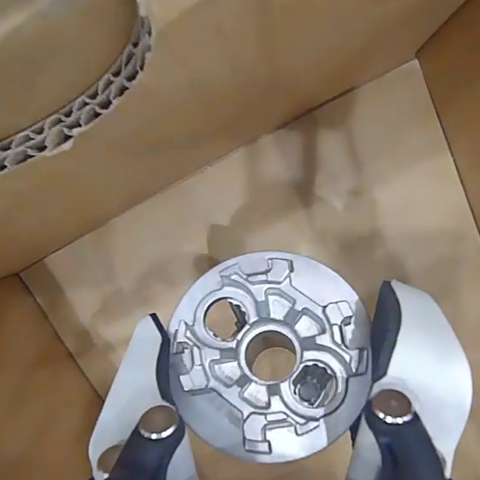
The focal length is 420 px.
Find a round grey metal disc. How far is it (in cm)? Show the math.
Pixel: (282, 298)
Opposite edges: (266, 252), (274, 462)
Apparent size = sqrt((274 - 266)^2 + (462 - 252)^2) = 210 px
Real size ≈ 5.8 cm
Depth = focal length * real size / apparent size = 420 * 5.8 / 210 = 11.6 cm
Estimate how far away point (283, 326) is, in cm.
11.6
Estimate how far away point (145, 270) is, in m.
0.21
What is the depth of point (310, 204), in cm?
20.1
